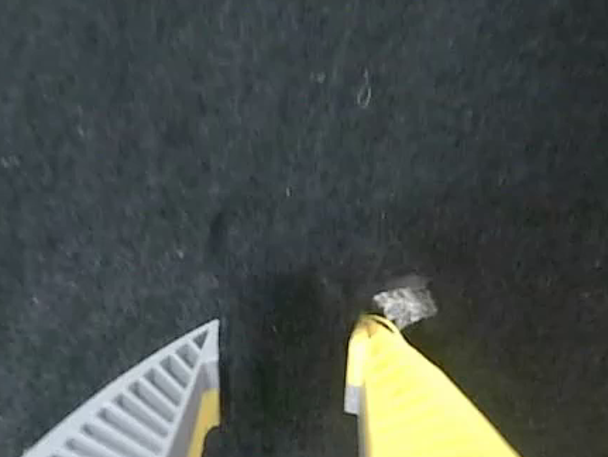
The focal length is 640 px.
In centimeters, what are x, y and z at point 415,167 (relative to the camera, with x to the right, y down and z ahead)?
(2.4, -1.3, 14.3)

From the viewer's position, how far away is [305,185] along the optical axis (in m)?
0.140

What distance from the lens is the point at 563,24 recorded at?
14.5 centimetres

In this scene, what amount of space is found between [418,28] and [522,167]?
38mm

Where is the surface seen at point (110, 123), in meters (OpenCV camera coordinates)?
(-0.041, -0.023, 0.136)

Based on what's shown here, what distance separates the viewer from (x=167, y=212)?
5.41 inches

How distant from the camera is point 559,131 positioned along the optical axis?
0.145 meters

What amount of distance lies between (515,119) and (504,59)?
13 millimetres

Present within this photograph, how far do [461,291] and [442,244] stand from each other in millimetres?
11

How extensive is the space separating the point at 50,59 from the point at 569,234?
11.9cm

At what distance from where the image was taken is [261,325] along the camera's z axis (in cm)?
14.0

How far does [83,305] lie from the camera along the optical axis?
0.445 ft

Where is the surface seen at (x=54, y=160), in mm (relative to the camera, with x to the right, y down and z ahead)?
(-53, -15, 135)

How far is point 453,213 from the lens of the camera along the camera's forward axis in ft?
0.471

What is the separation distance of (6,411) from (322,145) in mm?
89

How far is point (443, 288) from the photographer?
0.144 meters

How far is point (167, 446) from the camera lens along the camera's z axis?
92 millimetres
